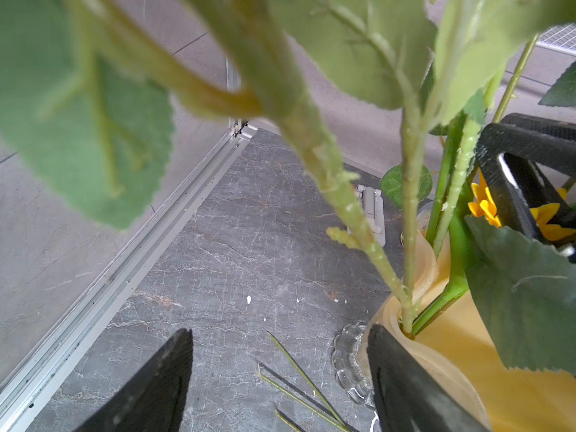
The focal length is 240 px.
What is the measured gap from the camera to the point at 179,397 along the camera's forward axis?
0.085 metres

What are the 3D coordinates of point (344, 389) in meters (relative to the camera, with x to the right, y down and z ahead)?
(0.070, 0.202, 0.314)

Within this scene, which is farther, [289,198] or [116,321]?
[289,198]

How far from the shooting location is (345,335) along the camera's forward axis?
1.129ft

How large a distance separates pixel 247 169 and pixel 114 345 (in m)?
0.328

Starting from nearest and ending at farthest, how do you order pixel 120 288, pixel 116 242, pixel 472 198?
pixel 472 198 → pixel 120 288 → pixel 116 242

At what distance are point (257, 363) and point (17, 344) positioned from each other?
0.306 meters

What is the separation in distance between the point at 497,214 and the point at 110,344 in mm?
404

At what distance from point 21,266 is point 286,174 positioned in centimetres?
39.4

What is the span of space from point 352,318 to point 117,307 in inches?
12.83

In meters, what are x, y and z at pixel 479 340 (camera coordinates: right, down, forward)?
(0.154, 0.094, 0.205)

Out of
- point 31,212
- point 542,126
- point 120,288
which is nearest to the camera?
point 542,126

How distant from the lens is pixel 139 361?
29.6cm

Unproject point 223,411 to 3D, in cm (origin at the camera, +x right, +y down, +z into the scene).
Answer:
(-7.5, 21.0, 28.5)

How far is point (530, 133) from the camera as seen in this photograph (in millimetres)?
120

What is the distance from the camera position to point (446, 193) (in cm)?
14.6

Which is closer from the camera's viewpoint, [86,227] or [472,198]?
[472,198]

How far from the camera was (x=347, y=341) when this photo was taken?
0.341 m

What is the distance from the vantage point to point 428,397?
2.50 inches

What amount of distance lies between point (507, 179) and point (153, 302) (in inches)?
15.13

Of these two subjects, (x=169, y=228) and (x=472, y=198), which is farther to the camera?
(x=169, y=228)

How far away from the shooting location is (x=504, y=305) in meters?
0.128

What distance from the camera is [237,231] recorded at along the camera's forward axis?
0.405m
